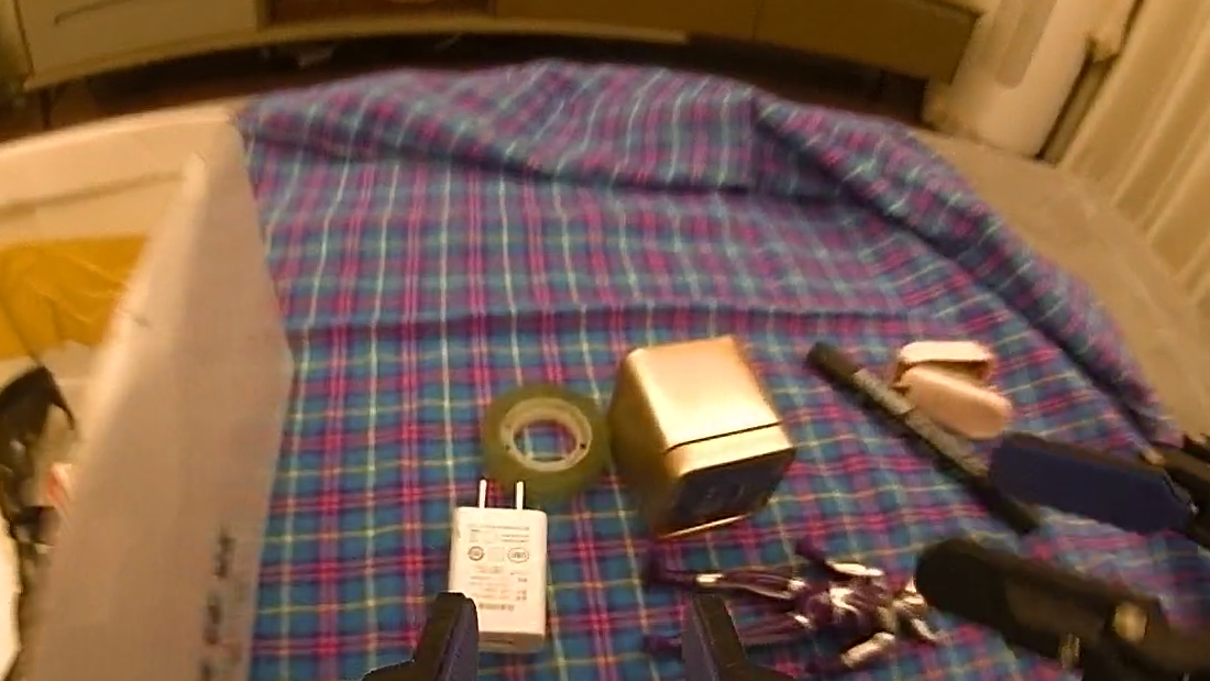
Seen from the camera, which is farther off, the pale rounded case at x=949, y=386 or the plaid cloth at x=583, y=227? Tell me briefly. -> The more distant is the plaid cloth.
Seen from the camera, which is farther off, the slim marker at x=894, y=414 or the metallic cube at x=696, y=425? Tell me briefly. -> The more distant is the slim marker.
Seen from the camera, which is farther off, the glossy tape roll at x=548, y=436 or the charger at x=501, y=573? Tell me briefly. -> The more distant is the glossy tape roll.
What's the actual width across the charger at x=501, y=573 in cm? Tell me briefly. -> Around 3.0 cm across.
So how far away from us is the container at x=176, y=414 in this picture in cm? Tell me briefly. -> It's roughly 13.8 cm from the lens.
